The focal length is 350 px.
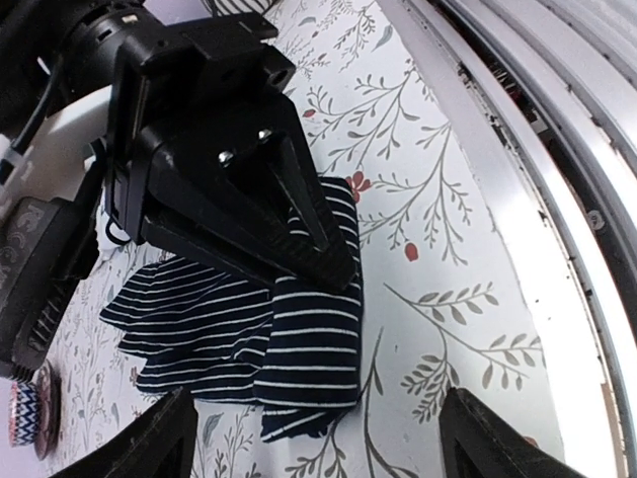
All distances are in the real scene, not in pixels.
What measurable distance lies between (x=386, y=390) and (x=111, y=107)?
0.461 feet

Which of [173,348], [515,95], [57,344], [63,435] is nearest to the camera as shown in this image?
[515,95]

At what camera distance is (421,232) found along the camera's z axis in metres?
0.14

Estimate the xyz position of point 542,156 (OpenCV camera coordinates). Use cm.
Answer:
(10.3, -3.8, 13.3)

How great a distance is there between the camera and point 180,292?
8.68 inches

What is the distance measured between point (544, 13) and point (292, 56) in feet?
0.67

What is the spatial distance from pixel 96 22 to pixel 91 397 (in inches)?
13.64

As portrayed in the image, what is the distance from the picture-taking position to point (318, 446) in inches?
5.09

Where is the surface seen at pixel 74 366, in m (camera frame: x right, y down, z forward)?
(-0.309, 0.162, 0.343)

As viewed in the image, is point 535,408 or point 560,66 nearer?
point 535,408

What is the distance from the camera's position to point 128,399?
0.768ft

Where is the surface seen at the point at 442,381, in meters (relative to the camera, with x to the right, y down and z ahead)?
(0.045, 0.051, 0.112)

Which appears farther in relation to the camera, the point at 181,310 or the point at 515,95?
the point at 181,310

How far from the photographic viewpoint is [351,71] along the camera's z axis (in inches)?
8.31

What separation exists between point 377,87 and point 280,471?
0.21 meters

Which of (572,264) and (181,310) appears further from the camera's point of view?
(181,310)

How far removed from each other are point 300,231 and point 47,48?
14.9 centimetres

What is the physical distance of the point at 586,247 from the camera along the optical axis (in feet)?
0.36

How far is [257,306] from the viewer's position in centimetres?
18.2

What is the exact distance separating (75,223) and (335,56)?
0.21 m

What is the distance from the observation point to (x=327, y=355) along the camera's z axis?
12.2cm

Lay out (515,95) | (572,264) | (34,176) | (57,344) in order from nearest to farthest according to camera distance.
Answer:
1. (34,176)
2. (572,264)
3. (515,95)
4. (57,344)

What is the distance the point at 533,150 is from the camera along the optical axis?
0.14 meters
